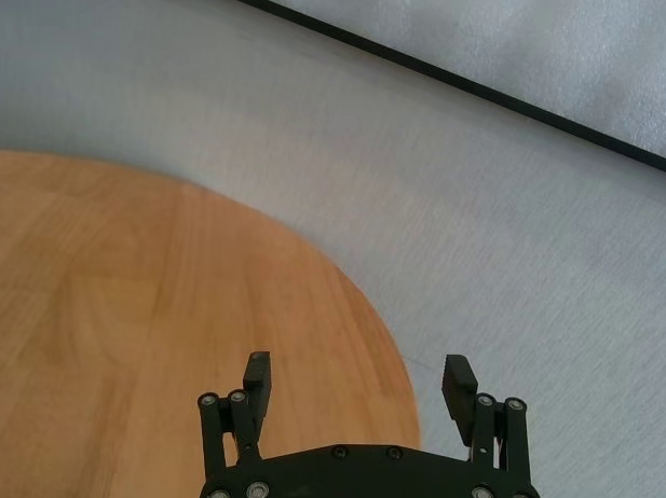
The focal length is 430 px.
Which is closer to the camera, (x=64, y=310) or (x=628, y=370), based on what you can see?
(x=64, y=310)

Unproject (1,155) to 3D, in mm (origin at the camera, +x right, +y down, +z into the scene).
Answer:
(-383, -108, 483)

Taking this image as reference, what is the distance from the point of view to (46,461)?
0.756ft

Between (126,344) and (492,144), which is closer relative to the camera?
(126,344)

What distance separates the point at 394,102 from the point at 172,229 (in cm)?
29.0

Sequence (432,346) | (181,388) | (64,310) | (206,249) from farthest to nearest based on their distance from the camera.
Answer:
(432,346)
(206,249)
(64,310)
(181,388)

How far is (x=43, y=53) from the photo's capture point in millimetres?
580

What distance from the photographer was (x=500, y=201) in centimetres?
49.9

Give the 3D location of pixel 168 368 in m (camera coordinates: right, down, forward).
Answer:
(-0.122, 0.088, 0.312)

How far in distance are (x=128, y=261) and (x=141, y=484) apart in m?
0.221

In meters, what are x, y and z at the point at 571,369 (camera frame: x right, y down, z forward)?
(0.312, 0.157, 0.555)

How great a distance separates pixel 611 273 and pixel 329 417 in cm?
38.3

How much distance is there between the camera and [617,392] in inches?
21.68

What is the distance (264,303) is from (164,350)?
115mm

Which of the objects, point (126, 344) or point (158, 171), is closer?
point (126, 344)

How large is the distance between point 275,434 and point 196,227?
0.279 meters

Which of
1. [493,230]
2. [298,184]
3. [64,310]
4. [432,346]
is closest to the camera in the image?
[64,310]

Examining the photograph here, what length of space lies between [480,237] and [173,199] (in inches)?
15.15

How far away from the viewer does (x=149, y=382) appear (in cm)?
29.7

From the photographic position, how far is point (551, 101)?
1.394 feet

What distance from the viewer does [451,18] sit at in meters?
0.421

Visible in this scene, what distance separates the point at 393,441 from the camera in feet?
1.067

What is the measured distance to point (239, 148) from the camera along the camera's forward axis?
1.840 ft
